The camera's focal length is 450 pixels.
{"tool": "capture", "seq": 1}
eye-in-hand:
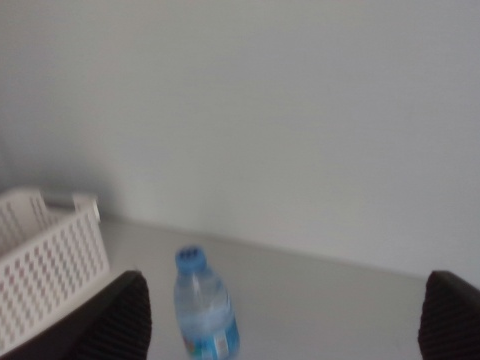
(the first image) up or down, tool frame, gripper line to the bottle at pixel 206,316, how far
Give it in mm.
Down 227 mm

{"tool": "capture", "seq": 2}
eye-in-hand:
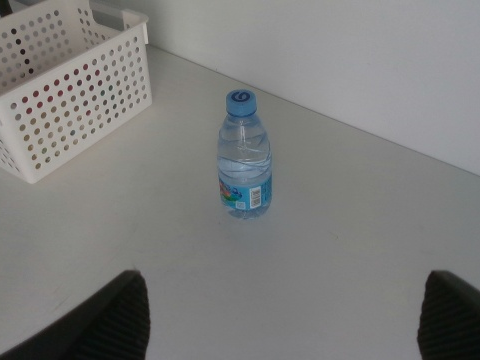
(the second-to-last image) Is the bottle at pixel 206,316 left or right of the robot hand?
Left

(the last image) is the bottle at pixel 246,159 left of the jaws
Yes

